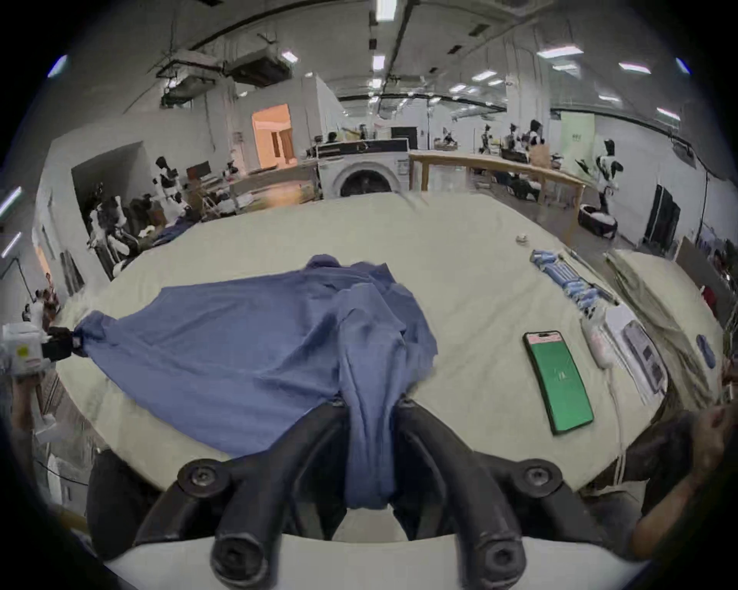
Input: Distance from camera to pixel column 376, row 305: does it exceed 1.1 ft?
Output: no
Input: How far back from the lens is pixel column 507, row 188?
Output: Estimated at 11.3 ft.
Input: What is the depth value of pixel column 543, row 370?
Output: It's about 0.7 ft away.
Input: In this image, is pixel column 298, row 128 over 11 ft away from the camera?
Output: yes
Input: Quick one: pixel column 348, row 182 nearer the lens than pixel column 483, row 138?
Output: yes
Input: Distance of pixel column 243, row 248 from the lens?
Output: Looks like 2.0 ft.
